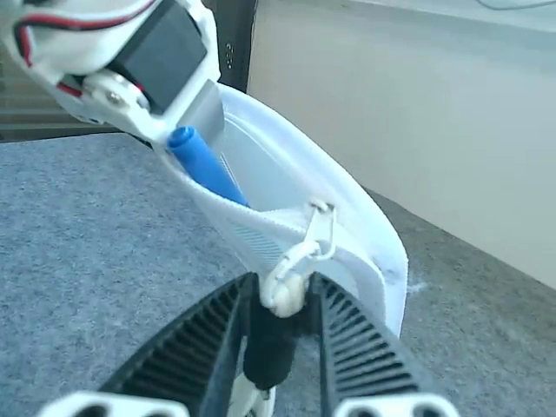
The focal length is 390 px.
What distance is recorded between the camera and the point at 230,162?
6.95 inches

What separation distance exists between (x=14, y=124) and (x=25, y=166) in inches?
7.79

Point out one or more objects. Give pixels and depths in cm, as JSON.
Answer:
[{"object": "blue pen", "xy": [204, 164], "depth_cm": 14.5}]

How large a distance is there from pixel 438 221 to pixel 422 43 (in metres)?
0.228

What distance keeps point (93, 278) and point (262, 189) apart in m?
0.220

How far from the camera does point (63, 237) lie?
14.11 inches

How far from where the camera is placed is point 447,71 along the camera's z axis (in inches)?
18.73

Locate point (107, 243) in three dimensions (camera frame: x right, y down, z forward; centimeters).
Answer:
(-16.7, 3.2, 36.1)

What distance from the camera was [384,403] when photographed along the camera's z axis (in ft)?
0.242

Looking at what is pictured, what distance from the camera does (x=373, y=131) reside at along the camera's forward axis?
22.72 inches

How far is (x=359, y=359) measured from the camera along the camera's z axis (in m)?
0.090

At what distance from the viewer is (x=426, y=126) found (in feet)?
1.684

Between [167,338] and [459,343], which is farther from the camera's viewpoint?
[459,343]

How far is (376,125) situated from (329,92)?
10.6cm

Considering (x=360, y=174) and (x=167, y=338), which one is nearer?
(x=167, y=338)

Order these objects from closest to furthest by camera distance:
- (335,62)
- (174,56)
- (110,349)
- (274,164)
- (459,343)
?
1. (174,56)
2. (274,164)
3. (110,349)
4. (459,343)
5. (335,62)

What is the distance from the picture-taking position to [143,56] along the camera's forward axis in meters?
0.120

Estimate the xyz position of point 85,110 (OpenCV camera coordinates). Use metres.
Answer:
(-0.069, -0.033, 0.133)
